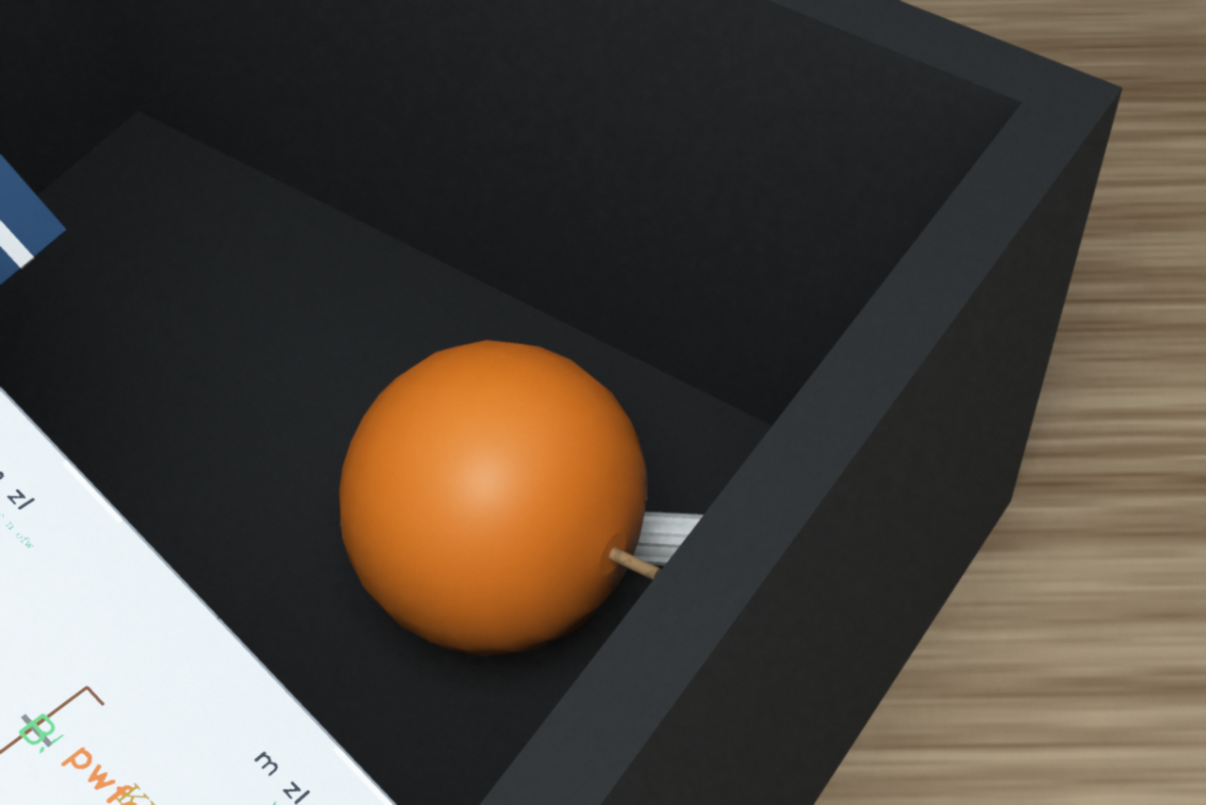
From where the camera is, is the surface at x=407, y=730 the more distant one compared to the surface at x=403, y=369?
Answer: No
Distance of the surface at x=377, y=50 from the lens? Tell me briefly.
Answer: 41 centimetres or so.
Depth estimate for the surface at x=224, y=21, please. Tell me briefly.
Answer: Roughly 44 centimetres.
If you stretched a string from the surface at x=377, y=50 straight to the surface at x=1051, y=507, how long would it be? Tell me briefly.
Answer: Approximately 18 centimetres.
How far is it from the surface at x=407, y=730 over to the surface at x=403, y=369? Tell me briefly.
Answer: roughly 9 centimetres
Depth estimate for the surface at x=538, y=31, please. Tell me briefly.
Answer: Approximately 37 centimetres.
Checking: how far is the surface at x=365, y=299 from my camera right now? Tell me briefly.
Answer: Somewhere near 45 centimetres.
